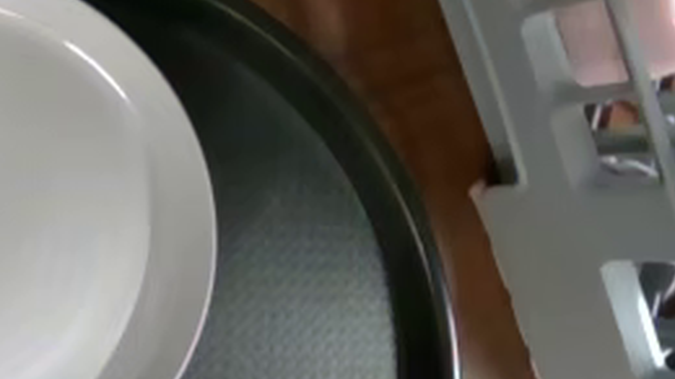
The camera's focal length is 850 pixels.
- pixel (406,37) camera distance (inches): 16
- pixel (336,53) camera distance (inches): 15
- pixel (403,195) camera distance (inches): 14
- pixel (616,247) camera distance (inches): 14
